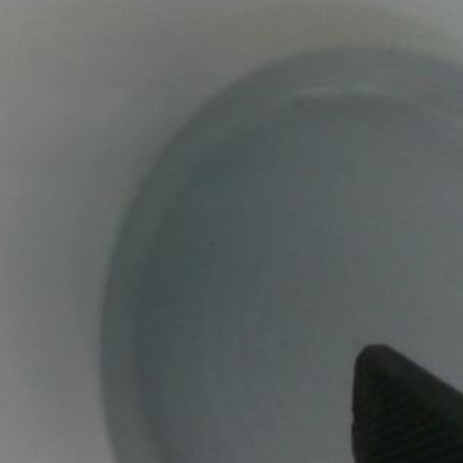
(1) Tell me the sideways offset of the grey bowl at (353,268) relative to the end effector. (Unit: cm)
Solution: Right: 7 cm.
(2) How far is the grey bowl at (353,268) from me, looking through this camera? (Unit: cm)
Solution: 22 cm.
